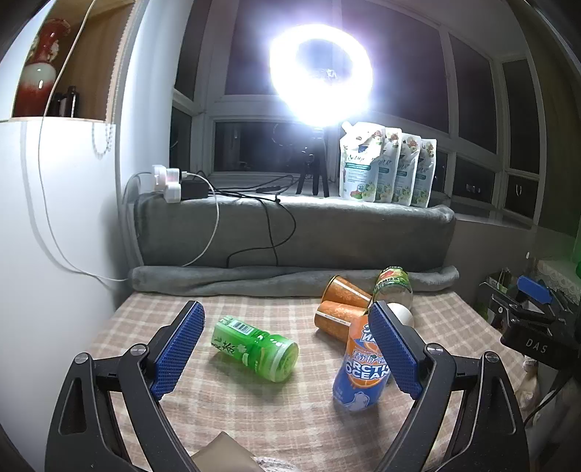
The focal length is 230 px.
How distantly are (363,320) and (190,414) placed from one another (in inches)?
9.38

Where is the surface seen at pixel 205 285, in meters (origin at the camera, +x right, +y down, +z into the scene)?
(-0.179, 0.105, 0.447)

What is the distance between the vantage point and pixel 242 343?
0.274 meters

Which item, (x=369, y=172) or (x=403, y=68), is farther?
(x=403, y=68)

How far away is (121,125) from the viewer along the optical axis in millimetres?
373

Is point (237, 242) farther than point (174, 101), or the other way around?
point (174, 101)

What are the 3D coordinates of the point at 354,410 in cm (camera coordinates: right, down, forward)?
(8.4, 22.4, 21.8)

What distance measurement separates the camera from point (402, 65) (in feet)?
3.303

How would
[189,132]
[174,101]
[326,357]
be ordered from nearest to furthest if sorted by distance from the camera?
[326,357] < [174,101] < [189,132]

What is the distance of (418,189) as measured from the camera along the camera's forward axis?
23.73 inches

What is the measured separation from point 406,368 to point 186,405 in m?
0.276

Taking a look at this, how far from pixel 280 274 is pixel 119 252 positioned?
401 mm

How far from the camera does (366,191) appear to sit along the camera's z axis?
22.74 inches

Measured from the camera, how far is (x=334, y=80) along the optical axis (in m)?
0.503

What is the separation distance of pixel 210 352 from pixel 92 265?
312mm

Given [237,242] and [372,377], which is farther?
[237,242]

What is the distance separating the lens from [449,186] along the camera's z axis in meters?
1.266

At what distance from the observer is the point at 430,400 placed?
1.75 inches

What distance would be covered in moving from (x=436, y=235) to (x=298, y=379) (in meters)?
0.495

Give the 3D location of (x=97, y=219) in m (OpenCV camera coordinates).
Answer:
(-0.409, -0.039, 0.348)

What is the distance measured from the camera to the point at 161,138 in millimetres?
599

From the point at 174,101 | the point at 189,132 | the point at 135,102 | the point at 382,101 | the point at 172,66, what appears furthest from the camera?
the point at 382,101

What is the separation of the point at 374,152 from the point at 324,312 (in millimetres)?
435
